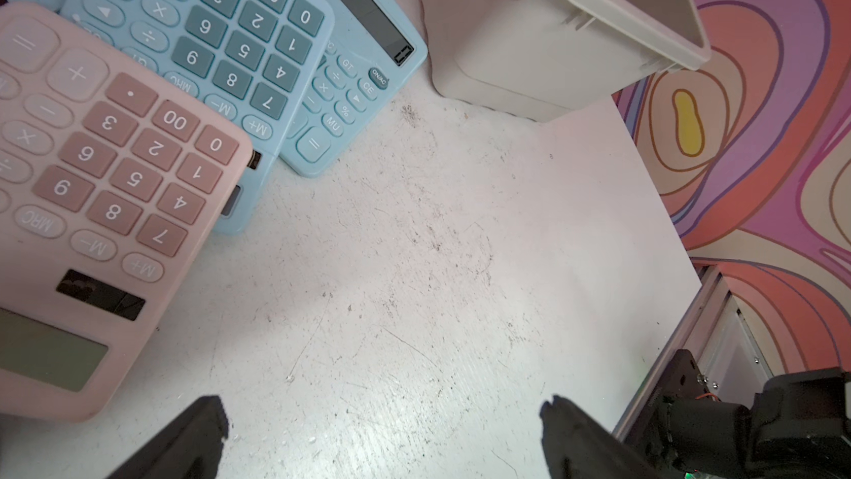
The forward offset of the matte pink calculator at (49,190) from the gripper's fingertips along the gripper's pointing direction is 3.0 inches.
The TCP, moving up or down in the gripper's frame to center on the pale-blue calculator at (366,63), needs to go 2.9 inches up.
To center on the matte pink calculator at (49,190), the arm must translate left.
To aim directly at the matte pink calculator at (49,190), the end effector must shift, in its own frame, up.
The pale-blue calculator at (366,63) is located 9.4 inches from the end effector's fingertips.
